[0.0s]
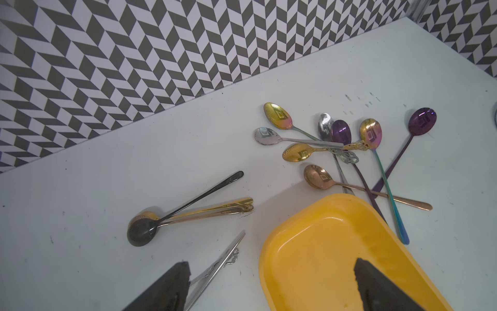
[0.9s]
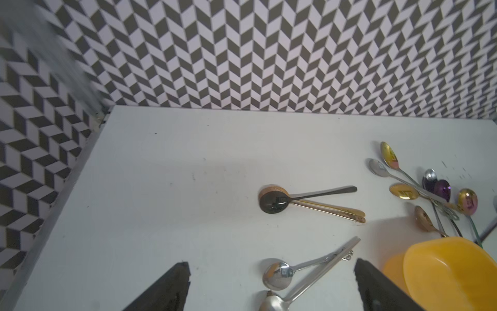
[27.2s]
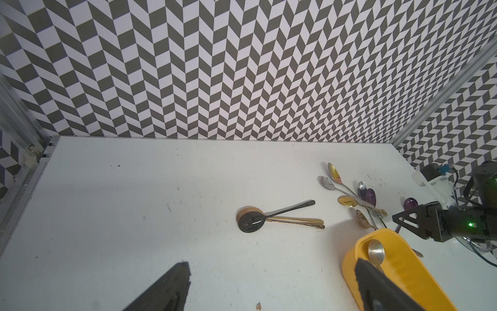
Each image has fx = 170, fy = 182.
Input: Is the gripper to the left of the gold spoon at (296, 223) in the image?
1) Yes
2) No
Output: 1
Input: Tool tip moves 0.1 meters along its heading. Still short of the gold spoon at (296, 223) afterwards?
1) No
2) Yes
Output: 2
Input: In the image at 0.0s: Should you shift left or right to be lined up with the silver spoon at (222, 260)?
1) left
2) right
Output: 1
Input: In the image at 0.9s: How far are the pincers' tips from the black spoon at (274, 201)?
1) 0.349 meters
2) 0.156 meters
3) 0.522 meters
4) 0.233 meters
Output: 4
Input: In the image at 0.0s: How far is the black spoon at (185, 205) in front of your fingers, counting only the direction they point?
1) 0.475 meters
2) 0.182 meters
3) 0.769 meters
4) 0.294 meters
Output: 2
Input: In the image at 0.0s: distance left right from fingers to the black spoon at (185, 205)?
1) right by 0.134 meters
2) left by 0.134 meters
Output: 2
